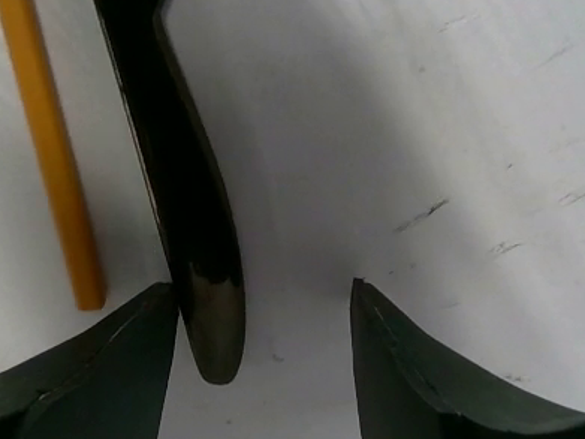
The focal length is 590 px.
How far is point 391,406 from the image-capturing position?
9.4 cm

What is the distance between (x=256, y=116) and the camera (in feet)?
0.42

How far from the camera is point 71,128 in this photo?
125 mm

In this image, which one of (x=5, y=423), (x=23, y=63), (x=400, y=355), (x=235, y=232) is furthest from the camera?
(x=235, y=232)

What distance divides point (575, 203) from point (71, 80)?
0.393ft

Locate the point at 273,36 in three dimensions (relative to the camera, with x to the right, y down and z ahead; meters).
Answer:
(-0.004, -0.037, 0.120)

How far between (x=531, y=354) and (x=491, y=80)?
0.08m

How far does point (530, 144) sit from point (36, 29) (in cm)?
10.9

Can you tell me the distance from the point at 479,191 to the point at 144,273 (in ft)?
0.27

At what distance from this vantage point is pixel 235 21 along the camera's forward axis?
11.8 cm

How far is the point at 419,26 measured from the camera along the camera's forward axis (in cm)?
12.1

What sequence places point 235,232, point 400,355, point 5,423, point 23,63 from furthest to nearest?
1. point 235,232
2. point 23,63
3. point 400,355
4. point 5,423

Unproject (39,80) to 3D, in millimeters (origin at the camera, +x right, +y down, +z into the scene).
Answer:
(-51, -28, 118)

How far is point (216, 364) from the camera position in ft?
0.51

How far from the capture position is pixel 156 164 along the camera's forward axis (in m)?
0.13

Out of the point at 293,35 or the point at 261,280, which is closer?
the point at 293,35

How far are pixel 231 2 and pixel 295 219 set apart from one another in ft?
0.17

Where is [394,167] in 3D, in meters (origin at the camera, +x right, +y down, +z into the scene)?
(0.023, -0.012, 0.135)

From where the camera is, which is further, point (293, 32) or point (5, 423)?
point (293, 32)

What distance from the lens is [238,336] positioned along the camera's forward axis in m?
0.15

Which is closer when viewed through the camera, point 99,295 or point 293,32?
point 293,32

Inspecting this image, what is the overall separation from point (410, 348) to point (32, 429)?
0.06 meters

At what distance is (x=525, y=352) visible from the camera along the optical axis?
16.5 cm
